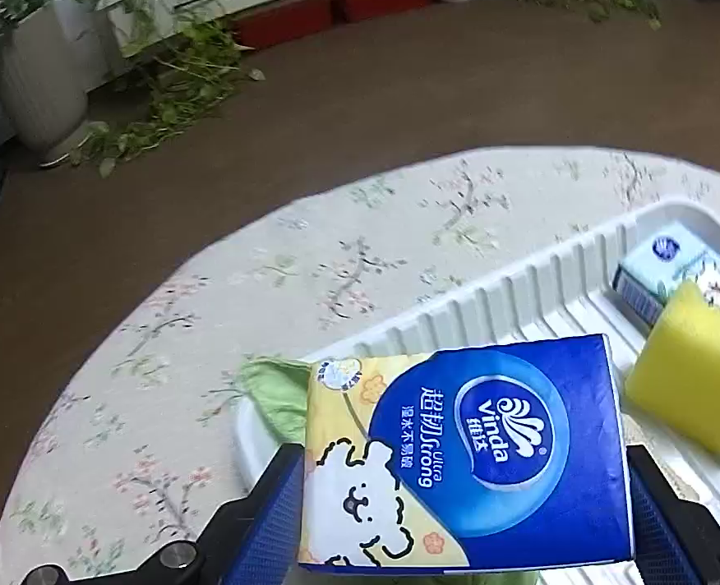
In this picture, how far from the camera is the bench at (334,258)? 11.6 inches
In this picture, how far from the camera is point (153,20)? 48.7 inches
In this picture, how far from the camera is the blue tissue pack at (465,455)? 3.9 inches
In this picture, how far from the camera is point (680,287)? 6.9 inches
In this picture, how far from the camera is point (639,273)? 8.8 inches
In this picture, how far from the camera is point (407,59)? 55.9 inches
